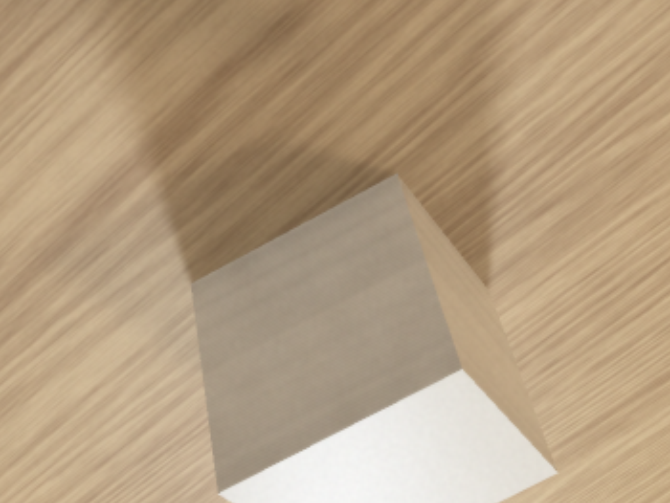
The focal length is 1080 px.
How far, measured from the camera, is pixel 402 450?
182 millimetres

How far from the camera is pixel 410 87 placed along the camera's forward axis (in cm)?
18.3

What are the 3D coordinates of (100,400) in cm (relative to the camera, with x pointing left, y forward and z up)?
(4.7, 23.0, -3.0)

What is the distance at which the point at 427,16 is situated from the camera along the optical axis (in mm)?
172

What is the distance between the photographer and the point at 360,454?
0.180 m

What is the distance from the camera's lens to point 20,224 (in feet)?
0.622

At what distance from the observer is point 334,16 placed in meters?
0.169

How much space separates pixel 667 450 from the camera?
30.0cm

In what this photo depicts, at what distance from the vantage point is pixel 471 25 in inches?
6.89

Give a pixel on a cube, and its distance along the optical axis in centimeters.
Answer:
(362, 383), 17.7 centimeters
